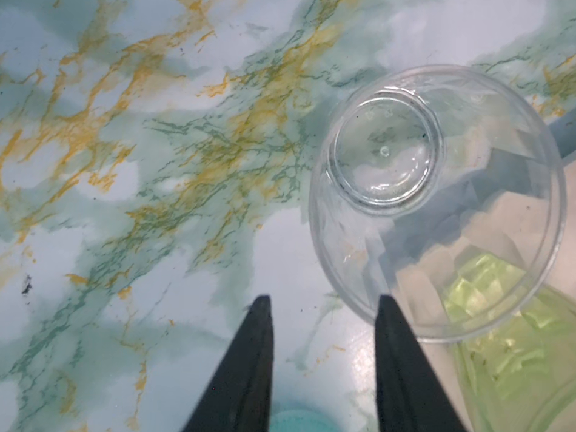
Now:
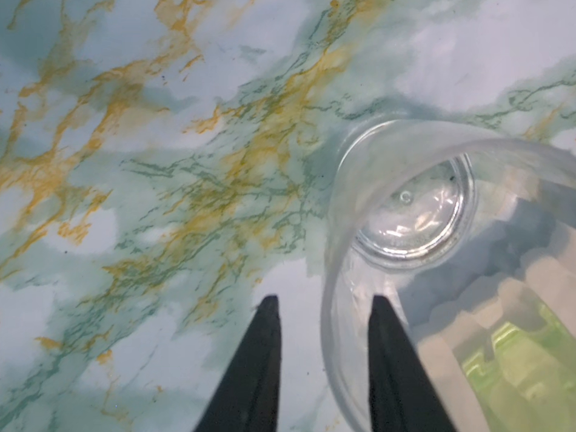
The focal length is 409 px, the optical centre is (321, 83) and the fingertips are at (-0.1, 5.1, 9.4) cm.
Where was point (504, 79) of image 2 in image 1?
[468, 54]
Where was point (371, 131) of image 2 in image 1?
[357, 98]
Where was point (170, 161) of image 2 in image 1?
[186, 120]
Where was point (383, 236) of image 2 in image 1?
[366, 187]
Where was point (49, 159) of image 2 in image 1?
[83, 117]
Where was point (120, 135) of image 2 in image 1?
[144, 98]
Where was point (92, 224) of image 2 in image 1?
[118, 175]
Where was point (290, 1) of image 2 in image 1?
out of view
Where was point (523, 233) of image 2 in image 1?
[487, 182]
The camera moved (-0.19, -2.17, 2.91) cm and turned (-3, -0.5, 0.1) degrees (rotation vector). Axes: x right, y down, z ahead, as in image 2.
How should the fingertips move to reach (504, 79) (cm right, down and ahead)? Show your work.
Match in image 1: (468, 54)
Lens distortion: small
With the camera's turn undone = (468, 54) rotated by (3, 0.5, -0.1) degrees = (473, 32)
Disparity in y = 32 − 79 = -47 px
Pixels from centre = 32 − 83 = -51 px
Depth = (focal length × move down − pixels from centre × move ahead) ÷ disparity = (409 × (-2.17) − (-51) × 2.91) ÷ (-47) = (-887.53 − (-148.41)) ÷ (-47) = -739.12 ÷ (-47) = 15.7 cm
Right of the camera = (x − centre x) × depth ÷ focal length = (504 − 321) × 15.7 ÷ 409 = 7.0 cm
Down from the camera = (y − centre y) × depth ÷ focal length = (79 − 83) × 15.7 ÷ 409 = -0.2 cm
Offset = (right, down, depth) − fingertips = (7.0, -0.2, 15.7) − (-0.1, 5.1, 9.4) = (7.1, -5.3, 6.3) cm
Between the fingers? no
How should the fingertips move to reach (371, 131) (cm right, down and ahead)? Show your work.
Match in image 1: (357, 98)
Lens distortion: small
With the camera's turn undone = (357, 98) rotated by (3, 0.5, -0.1) degrees = (361, 77)
Disparity in y = 77 − 131 = -54 px
Pixels from centre = 77 − 83 = -6 px
Depth = (focal length × move down − pixels from centre × move ahead) ÷ disparity = (409 × (-2.17) − (-6) × 2.91) ÷ (-54) = (-887.53 − (-17.46)) ÷ (-54) = -870.07 ÷ (-54) = 16.1 cm
Right of the camera = (x − centre x) × depth ÷ focal length = (371 − 321) × 16.1 ÷ 409 = 2.0 cm
Down from the camera = (y − centre y) × depth ÷ focal length = (131 − 83) × 16.1 ÷ 409 = 1.9 cm
Offset = (right, down, depth) − fingertips = (2.0, 1.9, 16.1) − (-0.1, 5.1, 9.4) = (2.1, -3.2, 6.7) cm
Between the fingers? no
